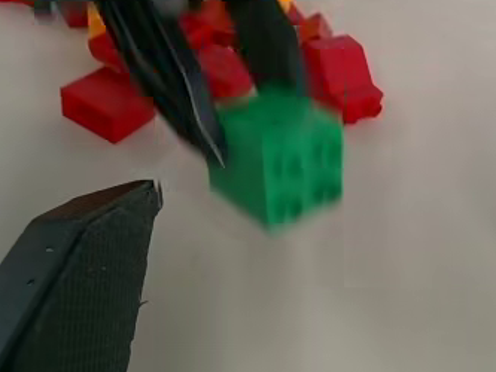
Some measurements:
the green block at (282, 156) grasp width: 1.6 inches.
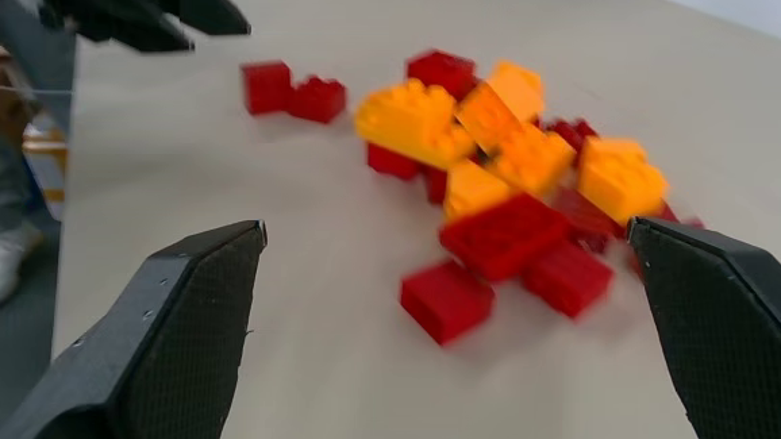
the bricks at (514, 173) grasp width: 1.6 inches.
